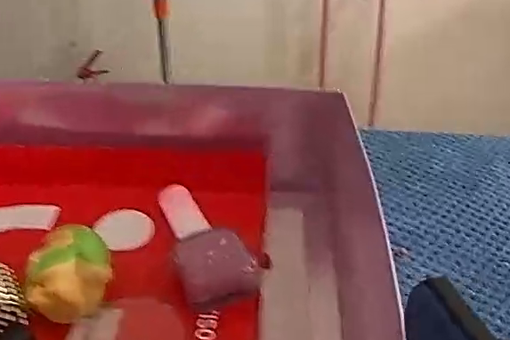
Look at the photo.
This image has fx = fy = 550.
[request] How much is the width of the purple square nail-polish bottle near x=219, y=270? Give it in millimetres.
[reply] 31 mm
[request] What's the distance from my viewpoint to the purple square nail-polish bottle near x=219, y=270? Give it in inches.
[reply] 9.4 in
